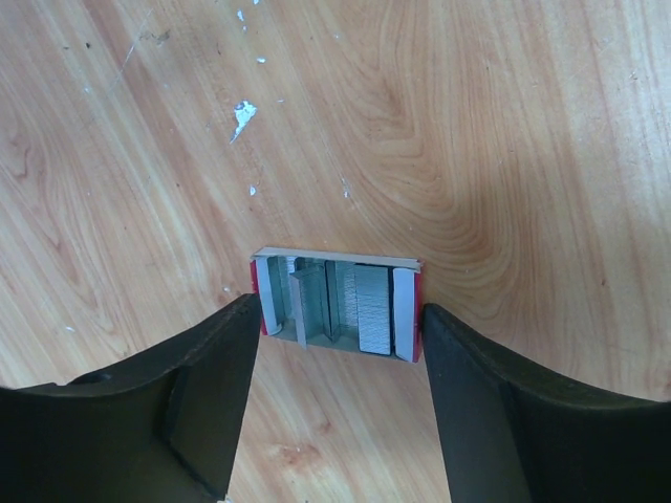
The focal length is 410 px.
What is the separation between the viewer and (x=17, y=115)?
0.652 ft

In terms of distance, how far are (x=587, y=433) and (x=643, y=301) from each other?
0.317ft

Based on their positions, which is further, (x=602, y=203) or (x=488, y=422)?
(x=602, y=203)

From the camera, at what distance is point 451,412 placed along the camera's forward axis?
0.353ft

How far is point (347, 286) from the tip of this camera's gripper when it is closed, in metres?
0.009

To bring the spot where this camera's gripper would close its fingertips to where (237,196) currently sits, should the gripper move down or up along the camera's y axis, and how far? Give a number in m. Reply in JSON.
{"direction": "up", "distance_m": 0.042}

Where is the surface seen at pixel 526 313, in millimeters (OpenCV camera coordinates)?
(63, 20, 138)

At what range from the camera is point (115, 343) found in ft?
0.782

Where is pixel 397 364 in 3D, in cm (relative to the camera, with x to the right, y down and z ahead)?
(2.3, 4.4, 16.7)

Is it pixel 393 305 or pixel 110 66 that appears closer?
pixel 393 305

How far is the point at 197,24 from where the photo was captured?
0.145 metres

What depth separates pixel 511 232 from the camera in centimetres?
13.0

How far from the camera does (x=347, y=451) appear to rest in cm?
19.7

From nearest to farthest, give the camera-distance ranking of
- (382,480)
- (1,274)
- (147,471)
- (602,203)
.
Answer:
(147,471) < (602,203) < (382,480) < (1,274)

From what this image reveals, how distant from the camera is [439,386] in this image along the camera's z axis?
120 millimetres

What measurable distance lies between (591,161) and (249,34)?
11.6cm

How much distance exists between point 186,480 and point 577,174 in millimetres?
126

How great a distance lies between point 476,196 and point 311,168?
0.191 feet

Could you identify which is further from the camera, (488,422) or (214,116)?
(214,116)

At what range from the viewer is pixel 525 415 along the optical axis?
0.064m

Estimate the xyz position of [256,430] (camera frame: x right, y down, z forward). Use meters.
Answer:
(-0.046, 0.094, 0.218)

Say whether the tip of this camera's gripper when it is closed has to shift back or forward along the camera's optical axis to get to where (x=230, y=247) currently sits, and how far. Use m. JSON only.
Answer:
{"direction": "forward", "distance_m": 0.028}

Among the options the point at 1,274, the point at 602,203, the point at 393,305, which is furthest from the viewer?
the point at 1,274

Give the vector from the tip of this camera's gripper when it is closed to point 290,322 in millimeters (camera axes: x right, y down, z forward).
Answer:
(-20, 9, 20)

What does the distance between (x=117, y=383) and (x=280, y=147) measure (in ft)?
0.341

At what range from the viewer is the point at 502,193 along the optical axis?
0.417 ft

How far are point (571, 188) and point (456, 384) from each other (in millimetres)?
67
